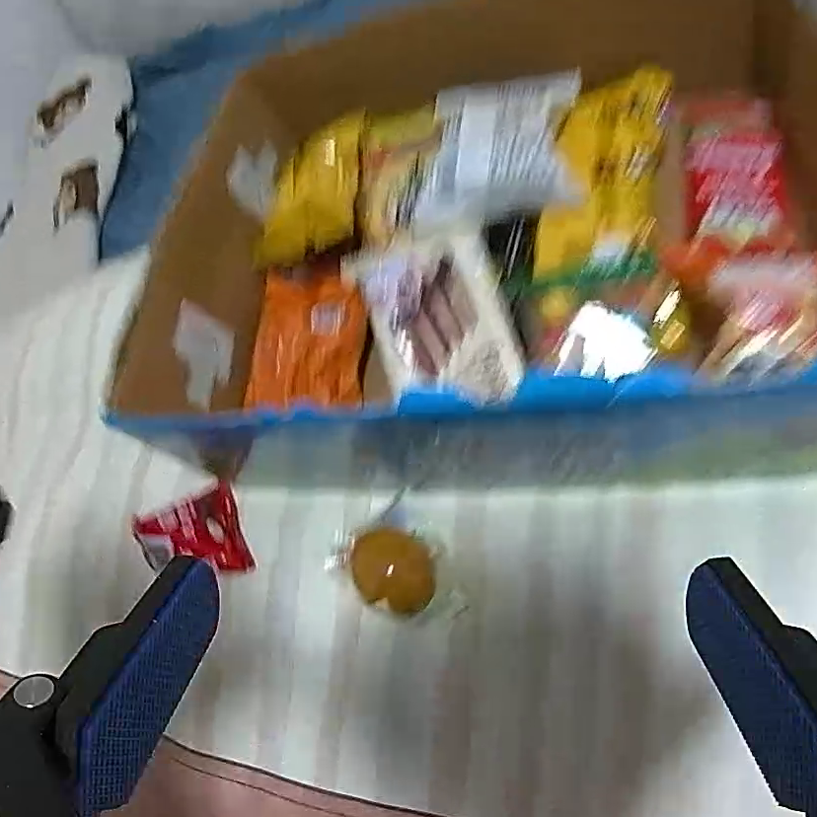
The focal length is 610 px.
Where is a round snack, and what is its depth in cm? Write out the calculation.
Position in the image: (392, 565)
Edge pixels: (348, 552), (435, 585)
Size in pixels = sqrt((435 - 348)^2 + (585 - 552)^2) = 93 px
Actual size: about 4.5 cm
Distance = focal length * actual size / size in pixels = 610 * 4.5 / 93 = 29.5 cm
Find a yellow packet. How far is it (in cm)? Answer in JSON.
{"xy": [315, 186], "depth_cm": 34.1}
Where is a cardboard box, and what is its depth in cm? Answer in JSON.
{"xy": [720, 22], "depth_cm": 27.6}
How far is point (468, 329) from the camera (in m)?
0.293
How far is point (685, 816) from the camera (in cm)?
21.0
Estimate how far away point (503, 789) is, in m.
0.241
